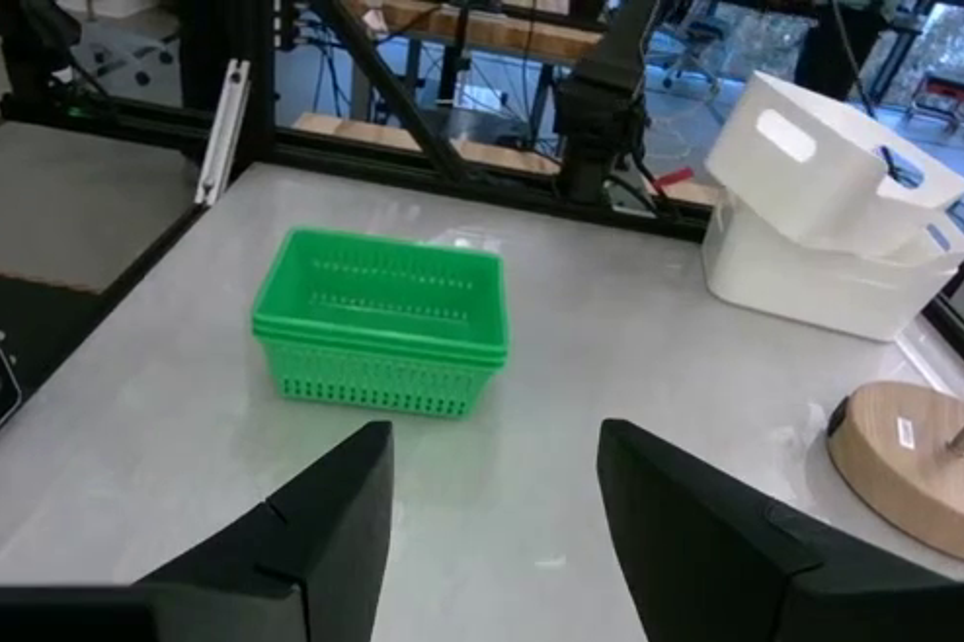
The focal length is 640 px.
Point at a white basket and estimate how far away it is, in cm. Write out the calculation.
Position in the image: (797, 162)
Opposite edges: (729, 119), (918, 229)
Apparent size = √((918 - 729)² + (229 - 119)²) = 219 px
True size ≈ 18.2 cm
Depth = focal length · true size / apparent size = 640 · 18.2 / 219 = 53.2 cm
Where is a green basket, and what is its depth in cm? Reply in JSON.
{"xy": [381, 315], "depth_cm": 47.6}
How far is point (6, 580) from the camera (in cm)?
28.7
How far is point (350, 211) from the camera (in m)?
0.634
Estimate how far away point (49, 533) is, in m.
0.309
